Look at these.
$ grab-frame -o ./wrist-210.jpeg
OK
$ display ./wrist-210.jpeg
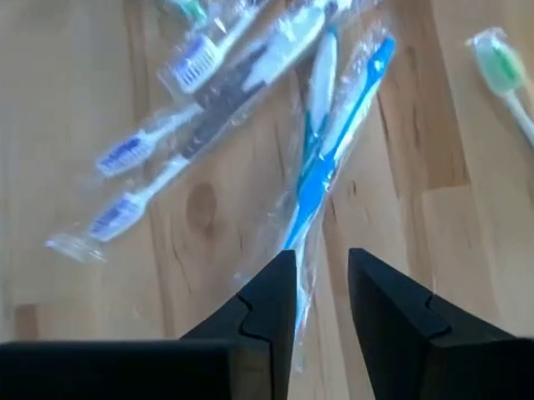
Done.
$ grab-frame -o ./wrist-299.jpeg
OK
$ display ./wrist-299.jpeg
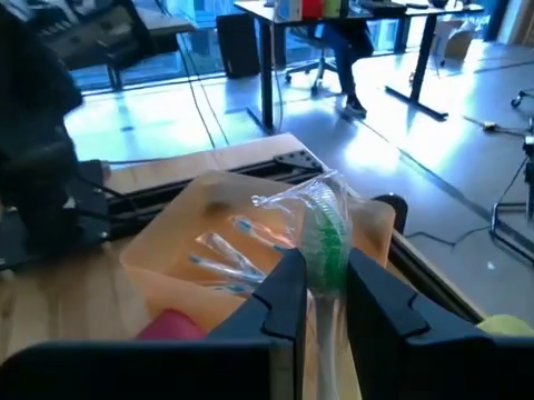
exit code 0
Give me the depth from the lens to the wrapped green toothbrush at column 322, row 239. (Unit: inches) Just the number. 4.0
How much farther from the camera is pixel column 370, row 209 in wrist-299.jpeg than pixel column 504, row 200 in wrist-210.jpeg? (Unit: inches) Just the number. 9.8
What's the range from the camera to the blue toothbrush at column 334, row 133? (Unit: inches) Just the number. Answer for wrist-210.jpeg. 7.6
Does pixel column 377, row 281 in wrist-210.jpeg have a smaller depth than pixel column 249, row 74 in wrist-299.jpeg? yes
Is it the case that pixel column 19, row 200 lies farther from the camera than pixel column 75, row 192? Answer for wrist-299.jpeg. no
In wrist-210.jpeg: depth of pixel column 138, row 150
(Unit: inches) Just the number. 8.1
